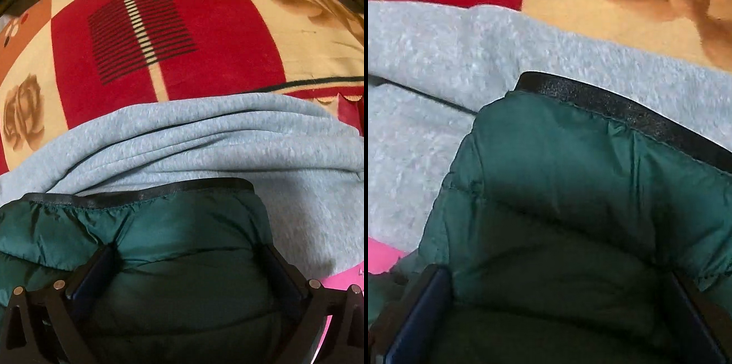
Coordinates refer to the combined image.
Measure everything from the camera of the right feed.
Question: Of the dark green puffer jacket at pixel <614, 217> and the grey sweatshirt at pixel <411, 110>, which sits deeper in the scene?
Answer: The farther one is the grey sweatshirt.

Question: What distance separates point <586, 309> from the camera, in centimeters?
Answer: That's 9.9 cm.

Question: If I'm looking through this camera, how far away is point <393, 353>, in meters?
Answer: Depth: 0.063 m.

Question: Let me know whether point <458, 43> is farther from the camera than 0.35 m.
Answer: no

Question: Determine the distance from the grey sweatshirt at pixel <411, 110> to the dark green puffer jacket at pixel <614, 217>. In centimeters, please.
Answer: The distance is about 14.0 cm.

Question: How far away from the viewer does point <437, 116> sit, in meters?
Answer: 0.187 m or so.

